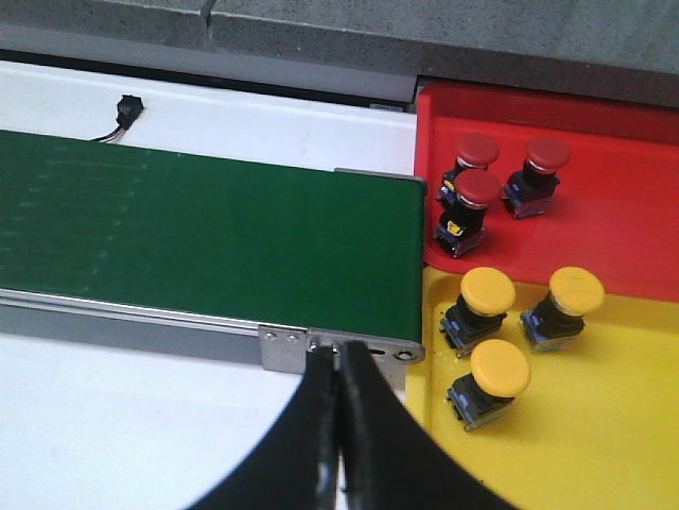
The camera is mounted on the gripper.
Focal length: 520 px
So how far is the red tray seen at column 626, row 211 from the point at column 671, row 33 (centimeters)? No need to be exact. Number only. 20
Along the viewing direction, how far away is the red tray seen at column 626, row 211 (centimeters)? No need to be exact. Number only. 52
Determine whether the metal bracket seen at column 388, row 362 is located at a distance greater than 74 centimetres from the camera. No.
